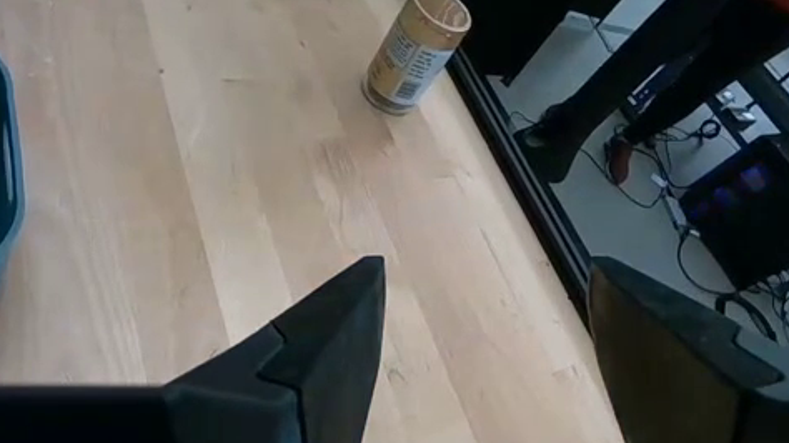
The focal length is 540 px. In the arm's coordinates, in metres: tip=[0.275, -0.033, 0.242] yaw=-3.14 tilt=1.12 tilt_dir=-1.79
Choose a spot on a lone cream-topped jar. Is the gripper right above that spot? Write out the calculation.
Lone cream-topped jar: at (410, 47)
Where the gripper would land: below the picture
Offset right in the picture ≈ 0.046 m
Offset up in the picture ≈ 0.336 m
Picture right, in the arm's axes = (cos(yaw), sin(yaw)) = (cos(-3.14), sin(-3.14)) = (-1.000, -0.002)
Picture up, in the arm's axes = (-sin(yaw), cos(yaw)) = (0.002, -1.000)
Move = offset right × picture right + offset up × picture up = 0.046 × (-1.000, -0.002) + 0.336 × (0.002, -1.000) = (-0.045, -0.336) m
Target = tip + move = (0.275, -0.033) + (-0.045, -0.336) = (0.230, -0.369) m
Distance to move = √((-0.045)² + (-0.336)²) = 0.339 m
Lined up (within 0.02 m)? 0.339 ≥ 0.02, so no
